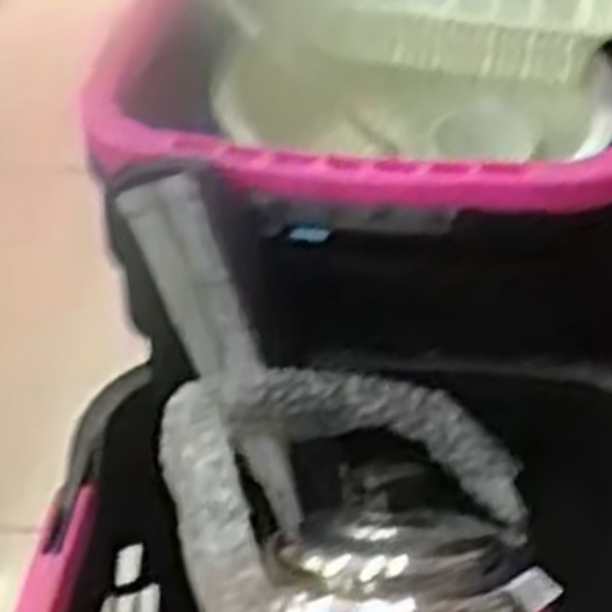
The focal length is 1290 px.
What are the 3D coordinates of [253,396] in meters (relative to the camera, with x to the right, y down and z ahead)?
(-0.030, 0.052, 0.763)

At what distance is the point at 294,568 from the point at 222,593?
49mm

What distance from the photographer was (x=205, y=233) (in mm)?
758

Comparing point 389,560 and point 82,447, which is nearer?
point 389,560

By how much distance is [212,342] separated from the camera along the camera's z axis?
78.0cm

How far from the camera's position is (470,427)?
80.1cm

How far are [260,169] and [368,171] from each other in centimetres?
6.5

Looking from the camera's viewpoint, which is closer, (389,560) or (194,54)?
(389,560)

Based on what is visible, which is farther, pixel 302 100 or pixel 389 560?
pixel 302 100

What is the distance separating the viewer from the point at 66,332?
1.49 m

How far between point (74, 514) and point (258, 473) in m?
0.11

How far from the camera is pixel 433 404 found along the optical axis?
31.64 inches

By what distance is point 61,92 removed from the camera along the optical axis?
1.68 m

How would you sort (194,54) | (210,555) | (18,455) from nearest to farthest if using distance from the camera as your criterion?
(210,555)
(194,54)
(18,455)

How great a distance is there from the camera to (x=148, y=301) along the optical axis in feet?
2.69

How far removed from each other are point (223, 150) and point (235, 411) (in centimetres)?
15.5

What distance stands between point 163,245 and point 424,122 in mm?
321

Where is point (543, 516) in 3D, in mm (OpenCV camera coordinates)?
(157, 138, 865)

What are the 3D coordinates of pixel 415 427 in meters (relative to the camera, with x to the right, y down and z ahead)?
(0.067, 0.074, 0.799)

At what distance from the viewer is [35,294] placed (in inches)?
60.57

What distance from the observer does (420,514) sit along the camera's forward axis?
731 millimetres

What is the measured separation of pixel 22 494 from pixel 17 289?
9.93 inches

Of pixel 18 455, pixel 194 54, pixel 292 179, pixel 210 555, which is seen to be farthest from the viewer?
pixel 18 455
